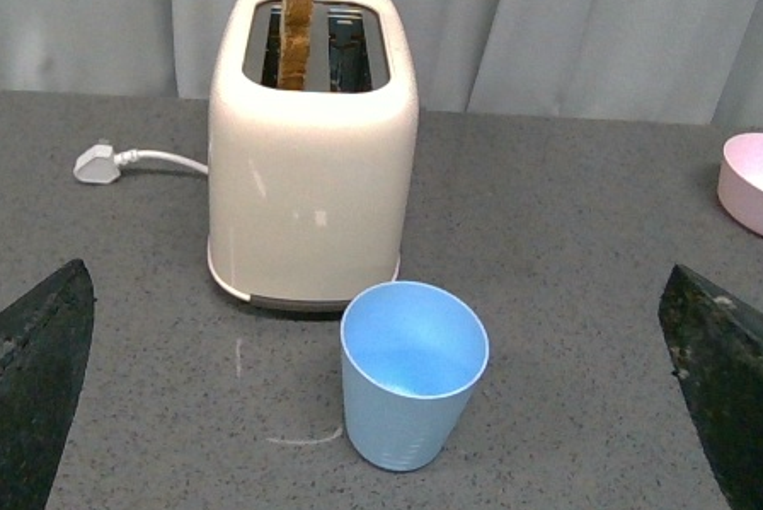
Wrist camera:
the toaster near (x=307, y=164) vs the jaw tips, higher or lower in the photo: Higher.
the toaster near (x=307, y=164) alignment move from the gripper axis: 1.1 cm left, 13.0 cm down.
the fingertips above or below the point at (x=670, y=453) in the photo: Above.
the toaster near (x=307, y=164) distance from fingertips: 29.0 cm.
